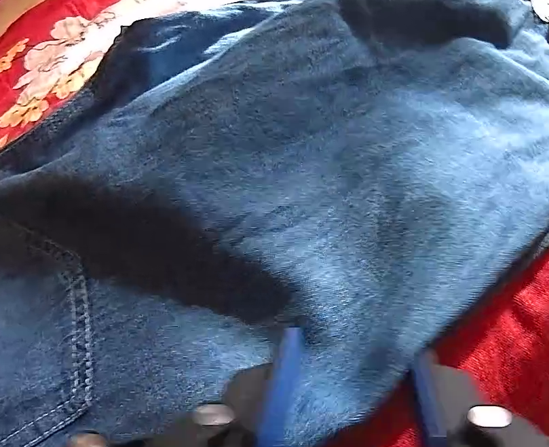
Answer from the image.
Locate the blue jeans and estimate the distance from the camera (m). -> (226, 183), 0.15 metres
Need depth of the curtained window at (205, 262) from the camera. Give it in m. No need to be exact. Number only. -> No curtained window in view
